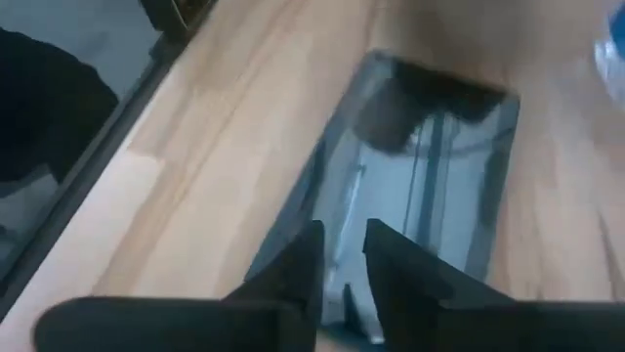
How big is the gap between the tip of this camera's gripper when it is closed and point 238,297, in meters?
0.06

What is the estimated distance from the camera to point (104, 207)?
0.18 meters

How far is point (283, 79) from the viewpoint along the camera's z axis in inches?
9.10

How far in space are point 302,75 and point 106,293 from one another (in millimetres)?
181

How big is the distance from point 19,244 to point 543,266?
28.4 cm

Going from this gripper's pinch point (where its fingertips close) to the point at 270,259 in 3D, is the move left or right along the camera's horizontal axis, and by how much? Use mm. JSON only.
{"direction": "left", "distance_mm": 34}

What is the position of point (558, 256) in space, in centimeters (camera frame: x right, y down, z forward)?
(12.8, 4.1, 16.5)

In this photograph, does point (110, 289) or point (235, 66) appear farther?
point (235, 66)

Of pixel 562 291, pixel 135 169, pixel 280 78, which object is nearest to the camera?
pixel 562 291

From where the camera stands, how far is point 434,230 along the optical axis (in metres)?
0.17

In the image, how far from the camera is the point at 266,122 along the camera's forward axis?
0.696 feet

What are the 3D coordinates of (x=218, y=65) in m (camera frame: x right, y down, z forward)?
(-0.073, -0.086, 0.240)

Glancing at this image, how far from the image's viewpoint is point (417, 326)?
65 millimetres

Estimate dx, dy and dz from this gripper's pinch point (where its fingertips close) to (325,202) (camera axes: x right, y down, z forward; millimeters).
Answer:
(-4, -4, 73)

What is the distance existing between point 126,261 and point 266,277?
0.461ft

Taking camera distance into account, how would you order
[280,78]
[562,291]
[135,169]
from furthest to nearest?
[280,78] > [135,169] > [562,291]

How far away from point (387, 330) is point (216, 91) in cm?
19.8

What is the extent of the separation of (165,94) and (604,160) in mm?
292

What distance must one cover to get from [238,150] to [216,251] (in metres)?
0.07

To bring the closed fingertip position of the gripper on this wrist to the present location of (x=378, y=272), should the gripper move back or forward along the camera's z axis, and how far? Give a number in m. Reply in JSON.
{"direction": "back", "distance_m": 0.020}

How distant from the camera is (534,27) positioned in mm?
251

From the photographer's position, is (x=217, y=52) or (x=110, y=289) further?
(x=217, y=52)

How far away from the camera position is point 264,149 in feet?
0.66

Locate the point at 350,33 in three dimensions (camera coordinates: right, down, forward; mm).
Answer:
(29, -116, 253)

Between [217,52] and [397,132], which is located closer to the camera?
[397,132]

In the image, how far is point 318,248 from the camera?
0.08 metres

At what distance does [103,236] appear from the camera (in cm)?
17.6
